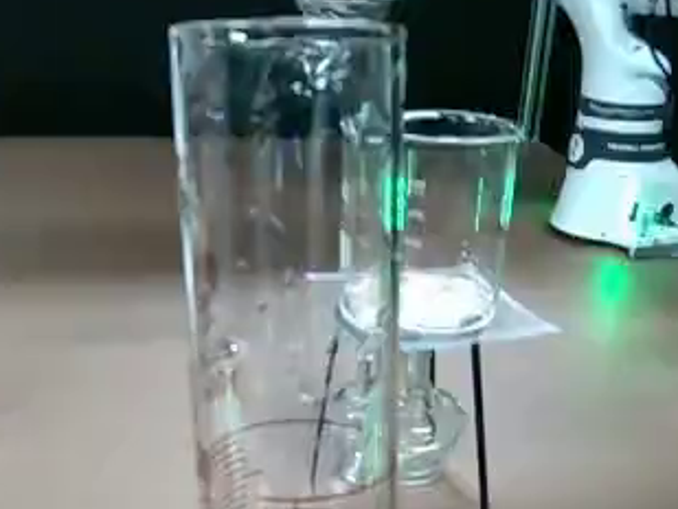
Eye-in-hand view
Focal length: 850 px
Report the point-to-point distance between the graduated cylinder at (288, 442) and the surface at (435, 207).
15.9 inches
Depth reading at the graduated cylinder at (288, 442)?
4.6 inches
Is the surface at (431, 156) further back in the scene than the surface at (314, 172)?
Yep
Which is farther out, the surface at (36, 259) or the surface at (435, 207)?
The surface at (36, 259)
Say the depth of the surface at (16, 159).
57.3 inches
